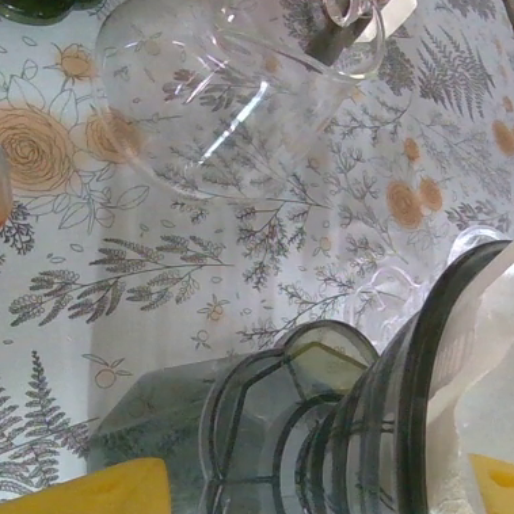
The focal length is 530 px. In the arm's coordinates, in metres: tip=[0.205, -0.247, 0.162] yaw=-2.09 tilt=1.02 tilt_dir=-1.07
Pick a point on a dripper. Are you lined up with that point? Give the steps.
Dripper: at (304, 476)
Going straight down, the gripper lands at: (305, 480)
Error right in the image ≈ 0.038 m
Error up in the image ≈ 0.001 m
Image right, in the arm's axes = (cos(yaw), sin(yaw)) = (cos(-2.09), sin(-2.09)) = (-0.496, -0.868)
Image up, in the arm's axes = (-sin(yaw), cos(yaw)) = (0.868, -0.496)
Move = error right · image right + error up · image up = 0.038 · (-0.496, -0.868) + 0.001 · (0.868, -0.496) = (-0.018, -0.033) m
Goal = tip + move = (0.205, -0.247) + (-0.018, -0.033) = (0.187, -0.280) m
Length of the move = √((-0.018)² + (-0.033)²) = 0.038 m
Lined up (within 0.02 m)? 0.038 ≥ 0.02, so no
